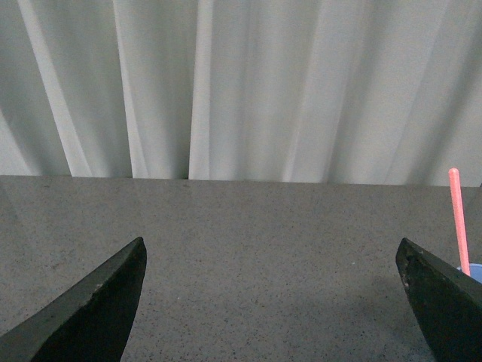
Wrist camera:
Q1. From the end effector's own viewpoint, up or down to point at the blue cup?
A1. In the picture, down.

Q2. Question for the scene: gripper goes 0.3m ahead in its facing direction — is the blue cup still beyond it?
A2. no

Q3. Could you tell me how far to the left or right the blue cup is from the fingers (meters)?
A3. 0.251m to the right, approximately.

